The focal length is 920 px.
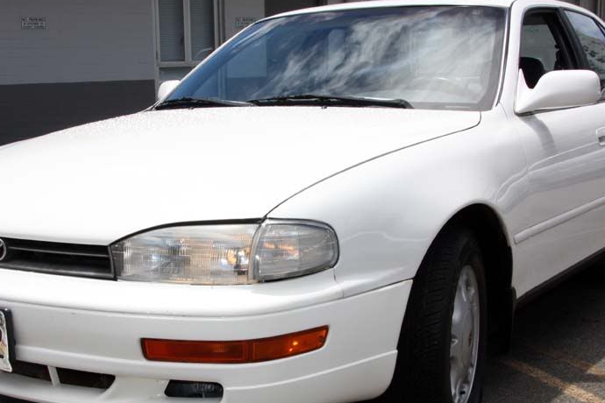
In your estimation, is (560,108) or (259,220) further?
(560,108)

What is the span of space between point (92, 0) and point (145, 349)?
10.7 m

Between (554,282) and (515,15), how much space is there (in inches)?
45.4

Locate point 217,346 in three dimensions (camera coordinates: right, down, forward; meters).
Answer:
(-0.23, 0.38, 2.43)

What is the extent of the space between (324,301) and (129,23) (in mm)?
10782

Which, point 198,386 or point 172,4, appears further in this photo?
point 172,4

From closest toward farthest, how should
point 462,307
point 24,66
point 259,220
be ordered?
point 259,220, point 462,307, point 24,66

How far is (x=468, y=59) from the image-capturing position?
12.5 feet

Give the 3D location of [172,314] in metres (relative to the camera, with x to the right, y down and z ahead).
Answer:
(-0.34, 0.30, 2.43)

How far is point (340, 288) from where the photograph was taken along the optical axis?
2.58m

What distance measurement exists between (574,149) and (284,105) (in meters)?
1.25

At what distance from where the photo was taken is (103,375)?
2622mm

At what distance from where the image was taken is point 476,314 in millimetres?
3266

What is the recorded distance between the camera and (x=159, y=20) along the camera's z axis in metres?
13.0

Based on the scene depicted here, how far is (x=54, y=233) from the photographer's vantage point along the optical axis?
2.62m

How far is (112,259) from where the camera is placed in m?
2.56

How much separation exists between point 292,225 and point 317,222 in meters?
0.08

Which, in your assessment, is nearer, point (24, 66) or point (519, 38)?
point (519, 38)

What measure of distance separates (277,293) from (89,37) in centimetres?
1066

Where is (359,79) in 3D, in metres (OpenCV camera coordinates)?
(0.23, -0.50, 3.84)

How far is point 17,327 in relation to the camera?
2597 millimetres

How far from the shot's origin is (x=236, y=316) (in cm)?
241

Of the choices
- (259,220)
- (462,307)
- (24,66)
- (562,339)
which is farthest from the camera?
(24,66)
